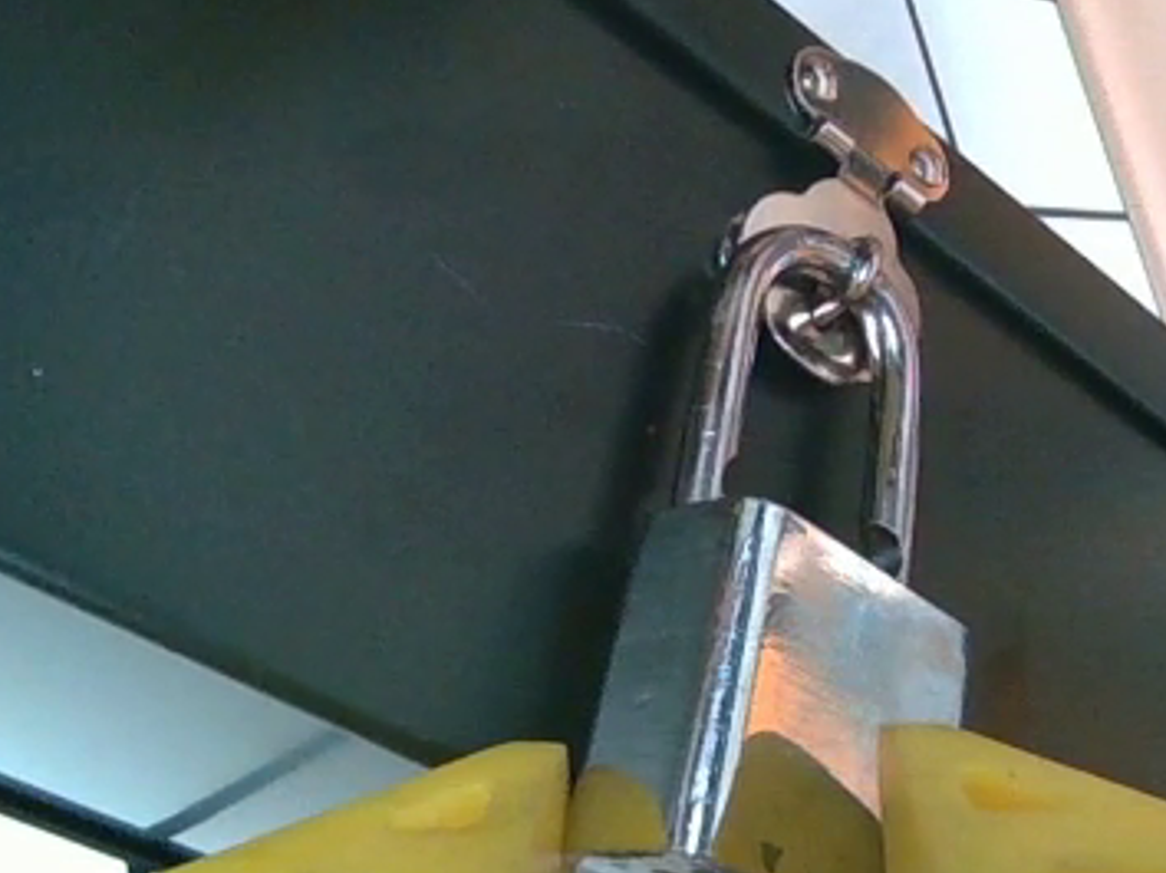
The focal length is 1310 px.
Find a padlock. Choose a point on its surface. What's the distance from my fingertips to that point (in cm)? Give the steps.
Where the fingertips would meet: at (719, 803), depth: about 9.3 cm
Padlock: at (769, 653), depth: about 8.6 cm
Ahead = object depth - fingertip depth = 8.6 - 9.3 = -0.7 cm
Right of the fingertips: about 0.3 cm
Down from the fingertips: about -1.2 cm
Straight-line distance = sqrt(ahead^2 + right^2 + down^2) = sqrt((-0.7)^2 + 0.3^2 + (-1.2)^2) = 1.4 cm
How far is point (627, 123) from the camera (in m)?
0.120
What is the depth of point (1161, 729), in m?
0.146
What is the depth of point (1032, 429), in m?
0.145
